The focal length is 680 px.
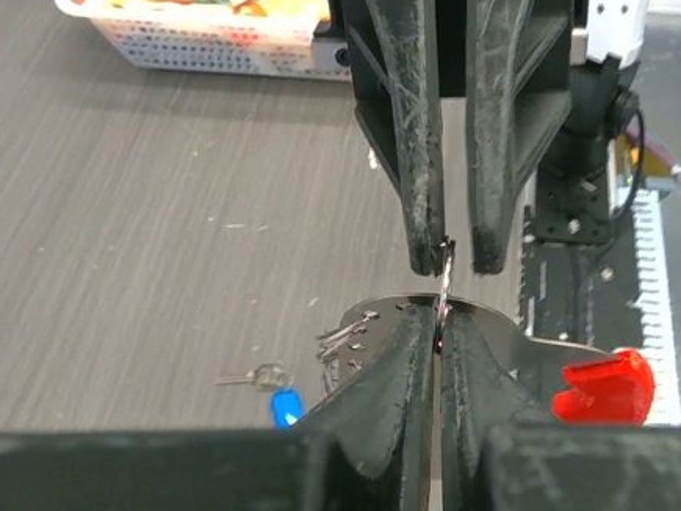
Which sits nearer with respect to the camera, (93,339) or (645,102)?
(93,339)

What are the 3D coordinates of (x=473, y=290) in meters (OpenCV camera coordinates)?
(0.116, 0.031, 0.579)

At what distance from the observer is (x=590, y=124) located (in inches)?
21.39

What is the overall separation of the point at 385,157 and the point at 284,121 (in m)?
0.564

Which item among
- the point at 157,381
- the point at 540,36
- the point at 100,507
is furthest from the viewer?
the point at 157,381

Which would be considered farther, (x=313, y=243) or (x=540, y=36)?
(x=313, y=243)

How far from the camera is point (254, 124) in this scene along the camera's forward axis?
0.719 meters

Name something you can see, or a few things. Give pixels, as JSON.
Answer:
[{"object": "keyring", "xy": [445, 301]}, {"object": "blue-headed key", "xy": [282, 408]}]

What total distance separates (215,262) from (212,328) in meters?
0.067

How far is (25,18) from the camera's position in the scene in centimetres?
86.0

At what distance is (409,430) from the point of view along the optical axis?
8.3cm

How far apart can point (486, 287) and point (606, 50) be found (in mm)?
219

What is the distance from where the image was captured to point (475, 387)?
9.6 cm

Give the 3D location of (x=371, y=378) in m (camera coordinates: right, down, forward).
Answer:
(0.005, 0.018, 0.103)

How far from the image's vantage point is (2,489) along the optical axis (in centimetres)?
3.6

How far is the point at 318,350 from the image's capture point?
1.849ft

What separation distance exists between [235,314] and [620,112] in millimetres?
363

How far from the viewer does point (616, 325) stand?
1.777 ft
